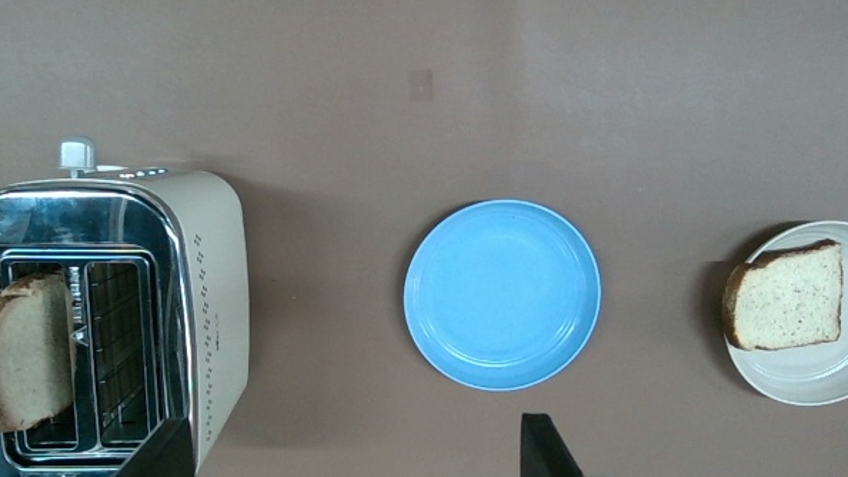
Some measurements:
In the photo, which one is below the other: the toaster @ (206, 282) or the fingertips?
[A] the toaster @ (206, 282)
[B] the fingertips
[B]

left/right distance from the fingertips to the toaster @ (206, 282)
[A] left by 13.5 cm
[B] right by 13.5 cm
[A]

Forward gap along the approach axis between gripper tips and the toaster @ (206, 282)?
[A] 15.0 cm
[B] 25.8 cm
[B]

